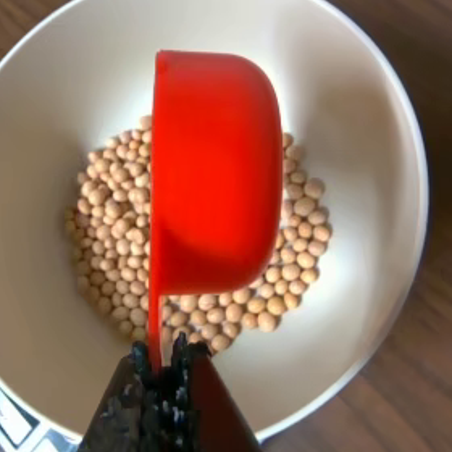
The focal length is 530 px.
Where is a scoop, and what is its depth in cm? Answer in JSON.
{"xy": [217, 160], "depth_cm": 10.1}
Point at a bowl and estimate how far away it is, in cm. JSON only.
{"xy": [63, 96], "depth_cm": 22.8}
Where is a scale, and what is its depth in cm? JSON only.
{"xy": [37, 449], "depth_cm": 25.6}
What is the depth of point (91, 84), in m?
0.231
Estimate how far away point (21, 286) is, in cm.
21.7
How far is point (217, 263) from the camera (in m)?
0.103
